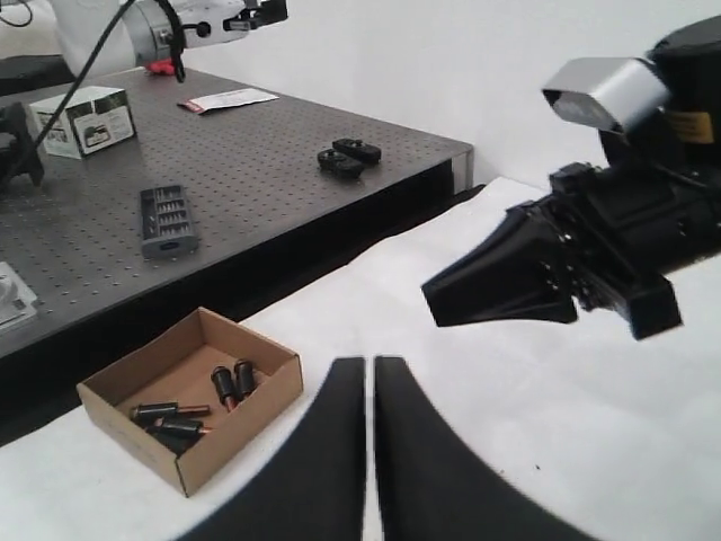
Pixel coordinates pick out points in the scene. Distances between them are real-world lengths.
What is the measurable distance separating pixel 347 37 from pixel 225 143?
0.326 meters

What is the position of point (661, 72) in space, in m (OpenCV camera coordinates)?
(0.137, -0.079, 0.256)

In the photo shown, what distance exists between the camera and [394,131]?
1.094 m

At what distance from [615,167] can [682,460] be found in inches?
13.02

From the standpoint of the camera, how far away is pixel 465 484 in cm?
7.1

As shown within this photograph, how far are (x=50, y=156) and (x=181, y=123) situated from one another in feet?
0.877

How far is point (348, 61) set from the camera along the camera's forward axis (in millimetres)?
1155

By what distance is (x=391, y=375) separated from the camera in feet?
0.345

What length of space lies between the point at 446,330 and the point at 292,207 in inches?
12.16

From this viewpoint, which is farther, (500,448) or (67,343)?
(67,343)

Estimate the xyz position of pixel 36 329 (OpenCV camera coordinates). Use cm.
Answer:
(-34.4, 8.8, 59.4)

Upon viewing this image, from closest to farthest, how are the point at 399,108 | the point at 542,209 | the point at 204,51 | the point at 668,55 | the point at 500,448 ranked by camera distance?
the point at 668,55, the point at 542,209, the point at 500,448, the point at 399,108, the point at 204,51

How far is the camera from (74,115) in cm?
101.0

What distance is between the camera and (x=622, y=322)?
2.095 feet

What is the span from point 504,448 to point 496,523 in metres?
0.476

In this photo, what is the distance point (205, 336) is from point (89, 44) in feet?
1.215

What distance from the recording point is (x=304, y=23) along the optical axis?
120.6 centimetres

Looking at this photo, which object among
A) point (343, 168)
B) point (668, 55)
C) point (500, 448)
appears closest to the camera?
point (668, 55)

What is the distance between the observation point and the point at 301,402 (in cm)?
55.8

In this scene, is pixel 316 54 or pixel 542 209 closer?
pixel 542 209

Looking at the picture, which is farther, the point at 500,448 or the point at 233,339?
the point at 233,339

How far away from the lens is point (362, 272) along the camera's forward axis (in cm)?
75.6

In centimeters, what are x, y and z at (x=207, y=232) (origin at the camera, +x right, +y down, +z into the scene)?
(-21.0, -1.9, 76.3)
